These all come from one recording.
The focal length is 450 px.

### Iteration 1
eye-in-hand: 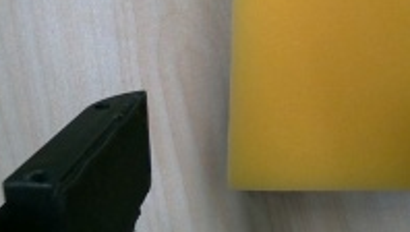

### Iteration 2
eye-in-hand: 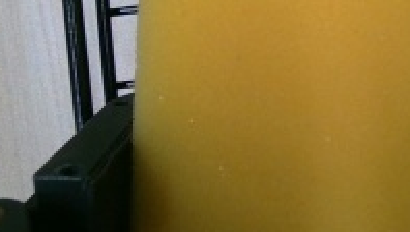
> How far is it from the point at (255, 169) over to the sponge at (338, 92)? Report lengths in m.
0.016 m.
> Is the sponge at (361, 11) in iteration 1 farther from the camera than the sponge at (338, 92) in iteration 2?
Yes.
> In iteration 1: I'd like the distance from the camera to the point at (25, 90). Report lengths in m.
0.158 m.
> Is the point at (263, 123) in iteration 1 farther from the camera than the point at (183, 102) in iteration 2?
Yes.
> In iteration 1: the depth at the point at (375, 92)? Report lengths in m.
0.110 m.
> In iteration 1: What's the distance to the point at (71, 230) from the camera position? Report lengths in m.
0.067 m.
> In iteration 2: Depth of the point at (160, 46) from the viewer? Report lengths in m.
0.069 m.
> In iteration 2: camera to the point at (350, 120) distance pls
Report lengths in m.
0.061 m.
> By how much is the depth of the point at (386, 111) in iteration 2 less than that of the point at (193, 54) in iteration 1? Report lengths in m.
0.093 m.
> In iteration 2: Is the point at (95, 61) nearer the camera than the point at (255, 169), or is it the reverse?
The point at (255, 169).
